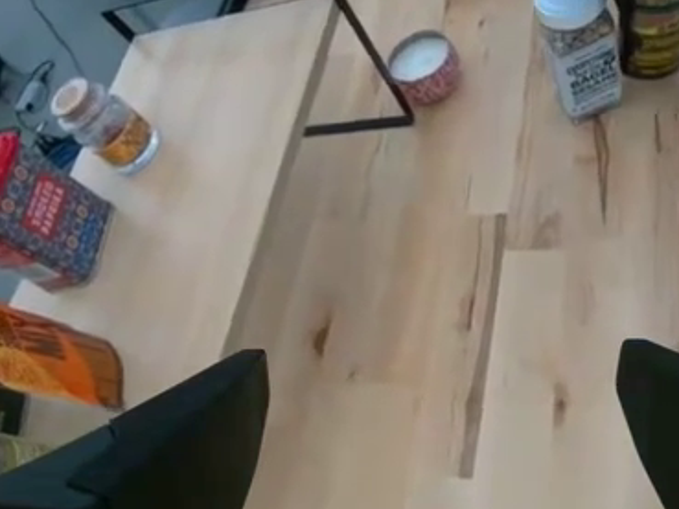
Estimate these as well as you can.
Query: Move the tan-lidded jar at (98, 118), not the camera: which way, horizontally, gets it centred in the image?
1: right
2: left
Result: 1
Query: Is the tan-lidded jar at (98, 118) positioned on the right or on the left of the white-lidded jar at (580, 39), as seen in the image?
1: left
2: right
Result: 1
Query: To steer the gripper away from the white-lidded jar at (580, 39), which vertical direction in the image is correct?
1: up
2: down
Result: 2
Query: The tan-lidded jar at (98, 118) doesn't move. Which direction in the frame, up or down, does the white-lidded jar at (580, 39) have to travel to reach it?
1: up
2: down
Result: 2
